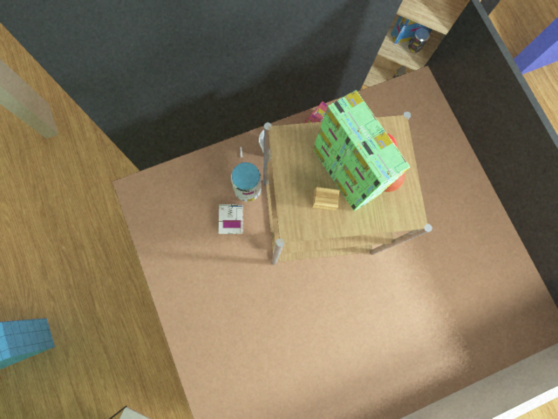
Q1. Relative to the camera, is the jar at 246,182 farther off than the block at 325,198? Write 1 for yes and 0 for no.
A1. 1

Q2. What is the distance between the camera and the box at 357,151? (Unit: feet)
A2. 2.3 ft.

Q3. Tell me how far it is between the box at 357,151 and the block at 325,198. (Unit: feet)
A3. 0.6 ft.

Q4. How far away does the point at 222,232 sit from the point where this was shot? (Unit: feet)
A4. 4.2 ft.

